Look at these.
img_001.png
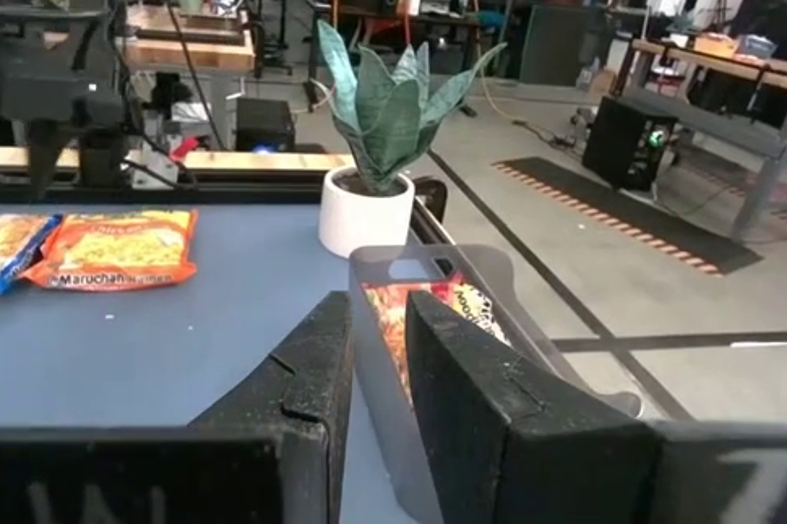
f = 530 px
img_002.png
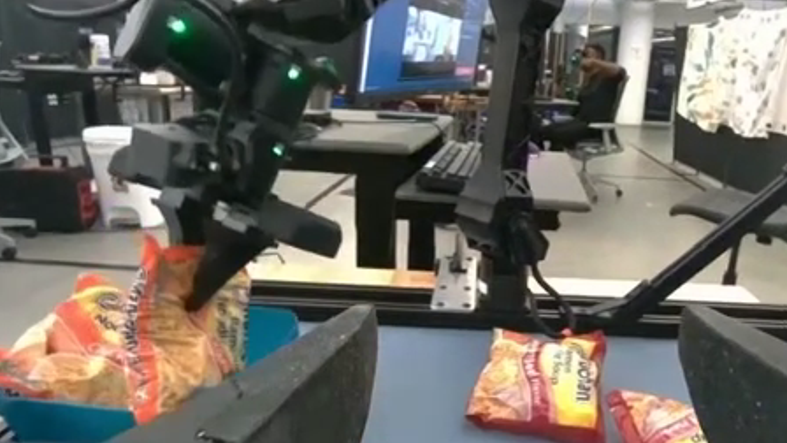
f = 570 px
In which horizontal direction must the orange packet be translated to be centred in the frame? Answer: left
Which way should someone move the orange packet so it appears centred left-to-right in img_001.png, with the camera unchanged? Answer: right
